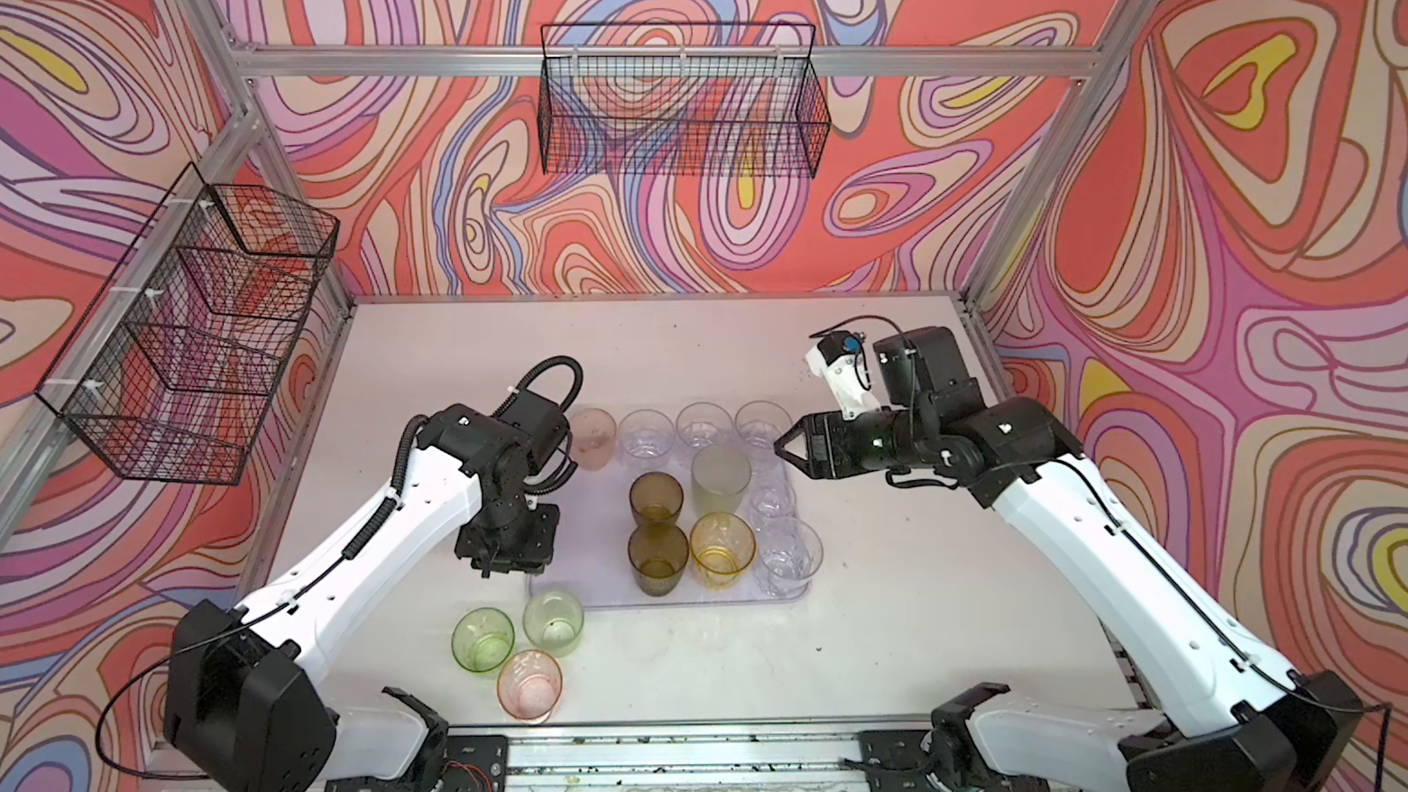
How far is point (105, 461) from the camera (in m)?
0.669
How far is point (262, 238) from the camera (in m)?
0.997
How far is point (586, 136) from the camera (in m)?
1.033
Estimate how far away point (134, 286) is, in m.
0.712
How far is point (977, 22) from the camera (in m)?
0.900
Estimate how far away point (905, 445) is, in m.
0.599
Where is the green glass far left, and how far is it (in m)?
(483, 639), 0.838 m
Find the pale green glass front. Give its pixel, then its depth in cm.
(722, 474), 87.5 cm
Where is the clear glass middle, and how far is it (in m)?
(646, 437), 0.993 m
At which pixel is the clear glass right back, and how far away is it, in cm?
(756, 424), 98.6 cm
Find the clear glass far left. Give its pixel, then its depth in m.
(702, 425), 0.999 m
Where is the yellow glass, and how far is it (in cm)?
(722, 547), 90.6 cm
